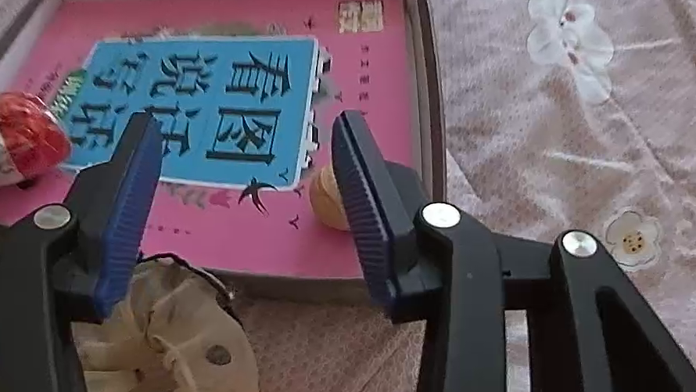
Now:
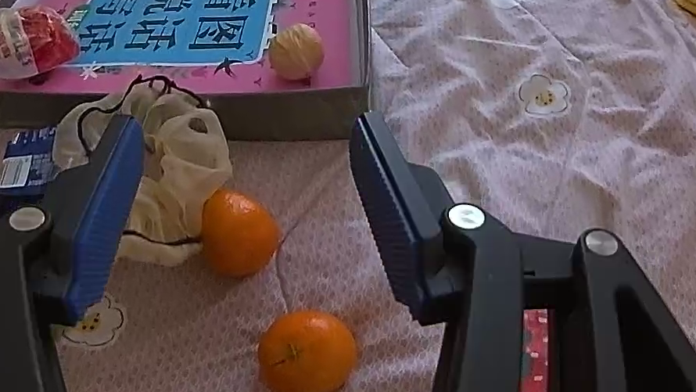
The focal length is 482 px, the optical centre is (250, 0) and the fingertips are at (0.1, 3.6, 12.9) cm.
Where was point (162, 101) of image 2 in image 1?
[171, 295]
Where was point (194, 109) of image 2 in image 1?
[214, 311]
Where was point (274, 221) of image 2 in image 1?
out of view
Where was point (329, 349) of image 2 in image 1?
out of view
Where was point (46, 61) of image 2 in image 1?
[31, 167]
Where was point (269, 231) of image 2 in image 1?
out of view
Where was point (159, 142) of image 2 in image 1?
[169, 355]
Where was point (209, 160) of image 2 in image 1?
out of view
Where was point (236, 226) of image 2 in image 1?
out of view
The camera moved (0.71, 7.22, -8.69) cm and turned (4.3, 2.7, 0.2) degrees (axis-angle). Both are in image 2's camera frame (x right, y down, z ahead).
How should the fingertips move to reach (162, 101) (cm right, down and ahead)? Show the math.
Match in image 1: (171, 295)
Lens distortion: too large to triangulate
Depth ≈ 22.9 cm
Right of the camera ≈ -4.3 cm
Down from the camera ≈ 4.9 cm
From the fingertips = (right, down, depth) - fingertips = (-4.3, 4.9, 22.9) - (0.1, 3.6, 12.9) = (-4.4, 1.3, 10.0) cm
Between the fingers? no
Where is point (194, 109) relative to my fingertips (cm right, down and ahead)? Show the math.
Match in image 1: (214, 311)
Lens distortion: too large to triangulate
Depth ≈ 23.0 cm
Right of the camera ≈ -2.8 cm
Down from the camera ≈ 5.3 cm
From the fingertips = (right, down, depth) - fingertips = (-2.8, 5.3, 23.0) - (0.1, 3.6, 12.9) = (-2.9, 1.7, 10.1) cm
Between the fingers? no
